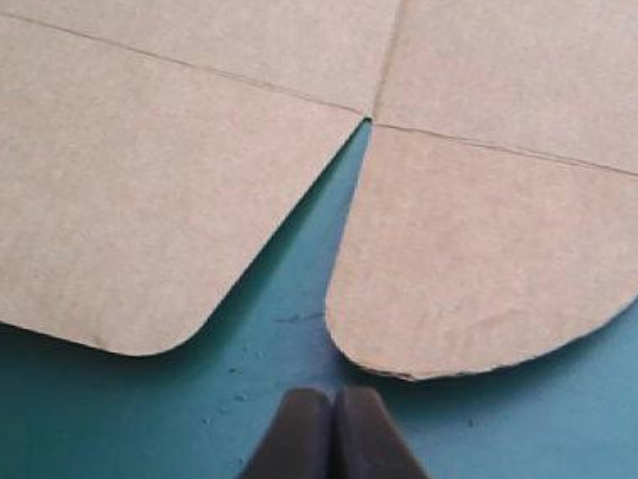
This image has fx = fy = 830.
Depth of the spot at pixel (135,419) from the viewer? -> ~226 mm
How far off is the spot at pixel (535,334) from whoever took this picture? -> ~228 mm
How far off is the spot at pixel (228,378) from whoever took this picture? -> ~230 mm
From this vantage point, how far off is the spot at pixel (151,360)? -> ~232 mm
